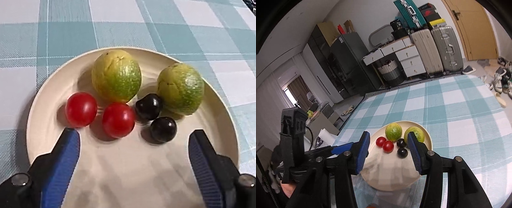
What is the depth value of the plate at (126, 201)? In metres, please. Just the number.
0.222
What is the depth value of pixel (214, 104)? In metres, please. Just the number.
0.282
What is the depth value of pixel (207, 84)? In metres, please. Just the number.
0.288
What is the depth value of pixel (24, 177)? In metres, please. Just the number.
0.081
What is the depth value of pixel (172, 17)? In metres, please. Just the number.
0.401
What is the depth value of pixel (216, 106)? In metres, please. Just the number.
0.280
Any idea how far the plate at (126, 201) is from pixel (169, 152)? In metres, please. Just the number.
0.074
